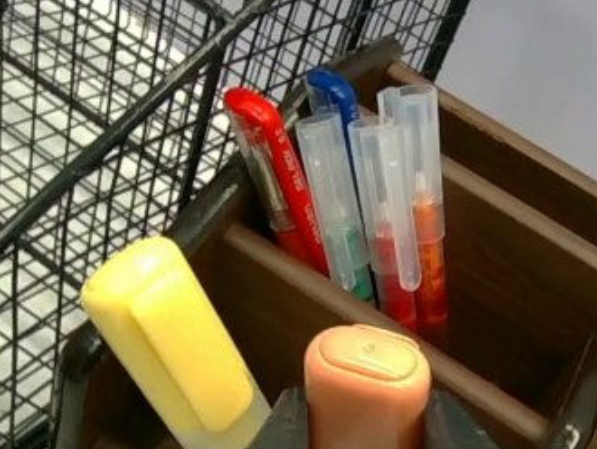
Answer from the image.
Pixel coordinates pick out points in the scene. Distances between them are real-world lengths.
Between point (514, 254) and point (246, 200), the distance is 2.8 inches.
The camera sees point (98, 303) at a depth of 5.8 inches.
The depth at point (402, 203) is 7.0 inches.
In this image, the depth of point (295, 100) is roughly 7.5 inches.
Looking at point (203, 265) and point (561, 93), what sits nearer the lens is point (203, 265).
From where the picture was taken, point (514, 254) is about 7.3 inches away.
